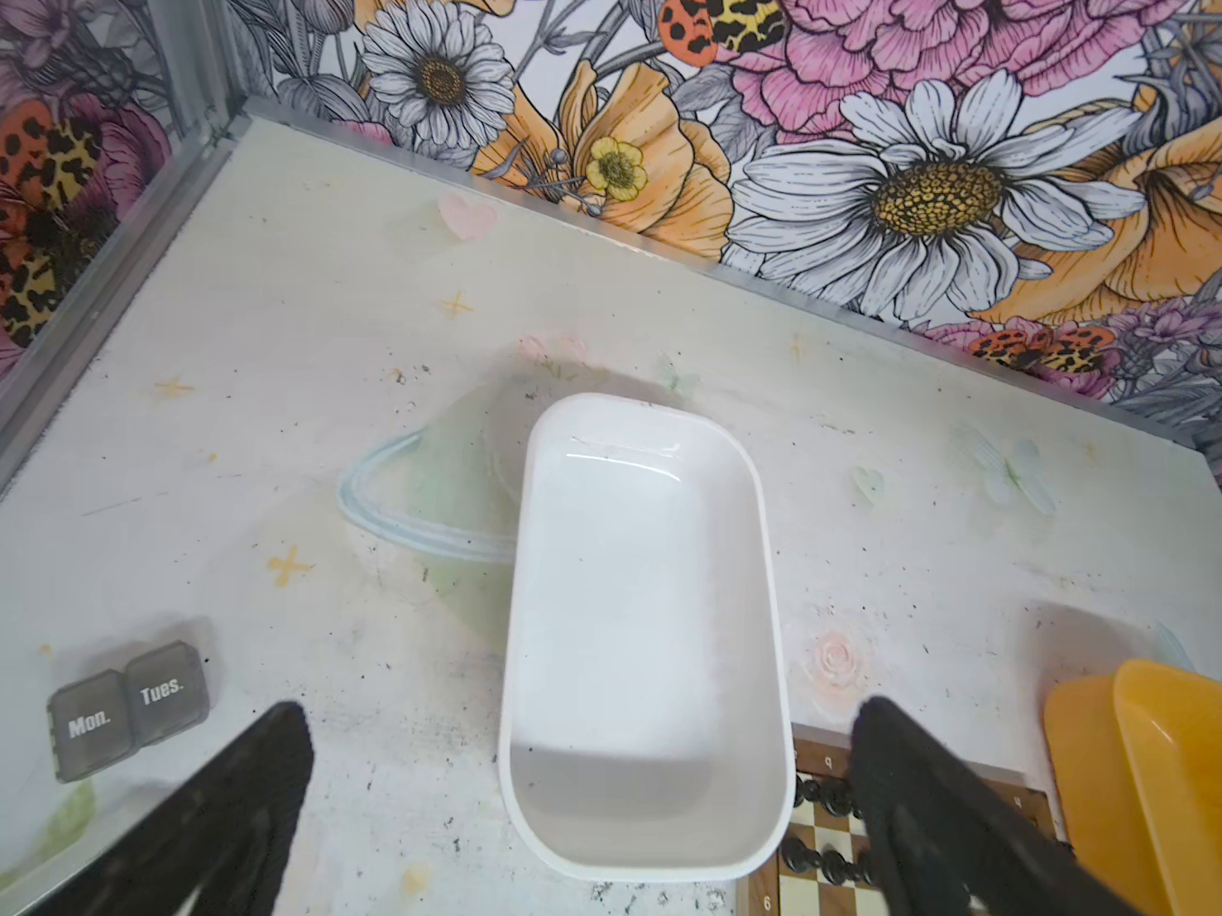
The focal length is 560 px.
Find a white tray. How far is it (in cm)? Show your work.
Pixel: (645, 731)
Endpoints: (509, 635), (779, 640)
Size in the image = √((779 − 509)² + (640 − 635)²) = 270 px
Real size ≈ 16.5 cm
Distance from the camera = focal length × real size ÷ size in the image = 560 × 16.5 ÷ 270 = 34.2 cm
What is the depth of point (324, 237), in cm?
44.4
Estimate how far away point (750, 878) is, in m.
0.319
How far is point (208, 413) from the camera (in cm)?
35.8
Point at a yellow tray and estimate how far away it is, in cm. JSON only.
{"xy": [1186, 817], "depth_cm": 43.9}
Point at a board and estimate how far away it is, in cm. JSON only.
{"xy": [783, 899], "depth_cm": 31.8}
